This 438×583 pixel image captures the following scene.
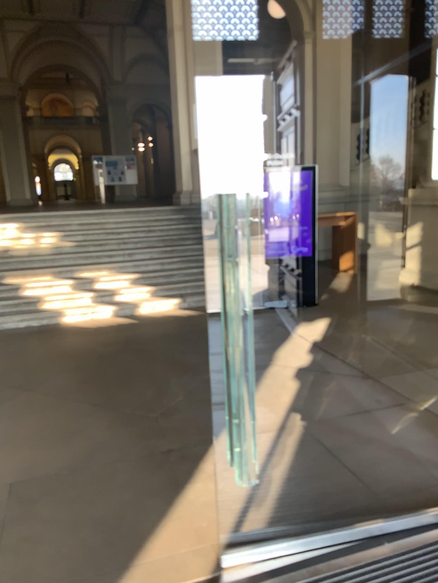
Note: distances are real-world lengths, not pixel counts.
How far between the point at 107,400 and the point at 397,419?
2.08 metres

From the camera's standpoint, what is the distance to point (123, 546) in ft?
6.88

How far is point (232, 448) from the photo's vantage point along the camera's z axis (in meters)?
2.81

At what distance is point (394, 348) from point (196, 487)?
109 inches

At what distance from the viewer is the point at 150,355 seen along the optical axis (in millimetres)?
4578

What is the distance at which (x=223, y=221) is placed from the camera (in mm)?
1818

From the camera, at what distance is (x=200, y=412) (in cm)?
337

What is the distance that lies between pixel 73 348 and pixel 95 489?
2474 mm

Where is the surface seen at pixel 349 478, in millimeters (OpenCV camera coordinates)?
(697, 1029, 2533)

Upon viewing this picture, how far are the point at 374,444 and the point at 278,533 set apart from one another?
100 cm

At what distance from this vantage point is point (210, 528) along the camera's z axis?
220cm

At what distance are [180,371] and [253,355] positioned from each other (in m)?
0.76

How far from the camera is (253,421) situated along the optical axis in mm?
3164

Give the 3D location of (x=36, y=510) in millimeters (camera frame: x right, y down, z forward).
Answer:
(-904, 1123, 2371)

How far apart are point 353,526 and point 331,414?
3.64 ft

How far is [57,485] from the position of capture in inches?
101

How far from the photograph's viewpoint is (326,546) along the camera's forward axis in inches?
80.8

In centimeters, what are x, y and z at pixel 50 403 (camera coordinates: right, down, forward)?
(-127, 90, 361)
